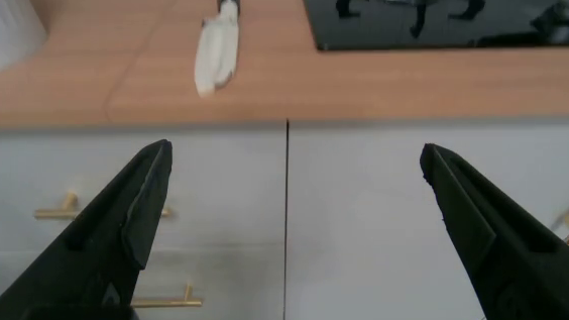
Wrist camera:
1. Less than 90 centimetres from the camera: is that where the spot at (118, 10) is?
yes
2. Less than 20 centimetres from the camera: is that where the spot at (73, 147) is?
no
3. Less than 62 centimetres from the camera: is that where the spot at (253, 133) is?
yes
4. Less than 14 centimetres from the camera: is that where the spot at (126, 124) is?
no
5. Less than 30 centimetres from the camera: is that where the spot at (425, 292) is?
no
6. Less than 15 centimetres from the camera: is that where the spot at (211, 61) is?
no
